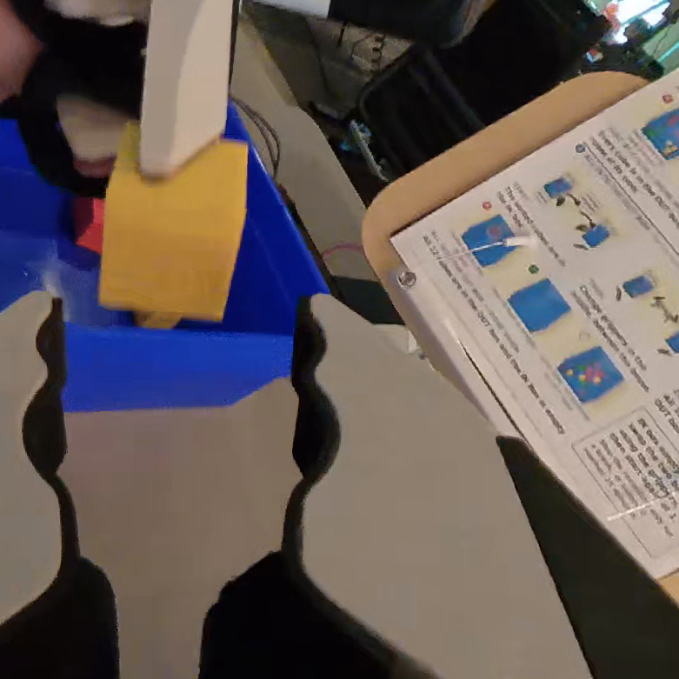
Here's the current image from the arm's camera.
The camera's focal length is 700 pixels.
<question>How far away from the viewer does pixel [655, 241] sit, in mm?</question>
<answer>544 millimeters</answer>
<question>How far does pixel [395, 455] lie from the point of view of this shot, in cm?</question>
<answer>9.3 centimeters</answer>
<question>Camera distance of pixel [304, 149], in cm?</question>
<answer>83.5 centimeters</answer>
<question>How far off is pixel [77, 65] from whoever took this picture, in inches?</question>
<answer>6.7 inches</answer>
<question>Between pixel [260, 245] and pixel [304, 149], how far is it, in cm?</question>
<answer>39.7 centimeters</answer>
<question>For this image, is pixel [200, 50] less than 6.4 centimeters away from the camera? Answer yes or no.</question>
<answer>No</answer>
